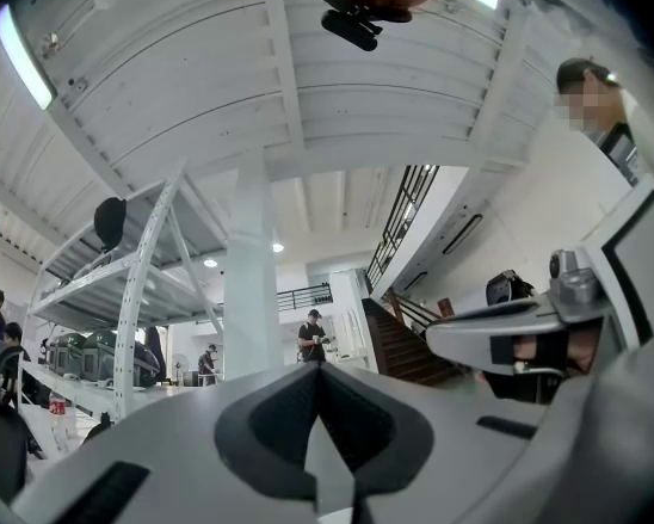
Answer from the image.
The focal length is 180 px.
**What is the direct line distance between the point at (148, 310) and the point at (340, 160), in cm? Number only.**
183.2

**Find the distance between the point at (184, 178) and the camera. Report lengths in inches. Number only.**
24.8

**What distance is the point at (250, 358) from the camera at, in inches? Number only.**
25.1

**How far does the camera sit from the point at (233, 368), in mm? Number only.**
615

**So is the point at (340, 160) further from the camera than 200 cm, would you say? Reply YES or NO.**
NO.

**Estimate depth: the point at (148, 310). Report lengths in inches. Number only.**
27.1

